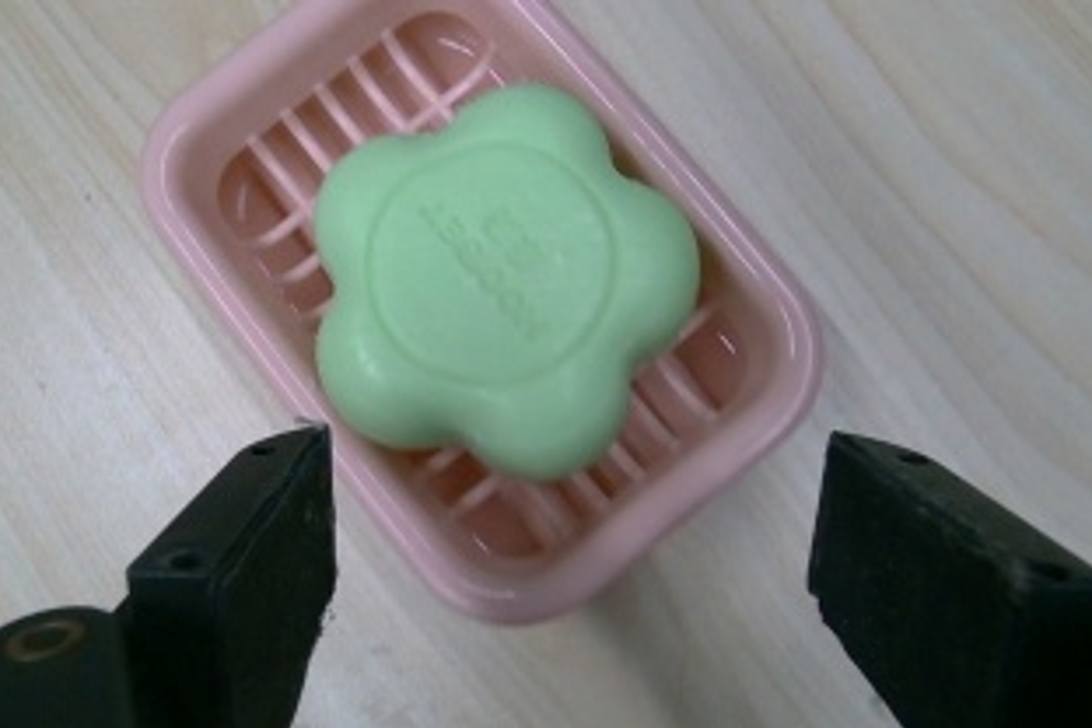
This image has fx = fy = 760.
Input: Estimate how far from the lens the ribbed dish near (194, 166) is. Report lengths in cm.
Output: Depth: 14.7 centimetres.
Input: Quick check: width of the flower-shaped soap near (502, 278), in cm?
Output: Maybe 5.8 centimetres.
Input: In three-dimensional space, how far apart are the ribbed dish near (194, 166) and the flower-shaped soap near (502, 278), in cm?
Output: I get 7.2 centimetres.
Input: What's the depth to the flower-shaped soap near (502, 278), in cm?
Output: It's 11.6 centimetres away.
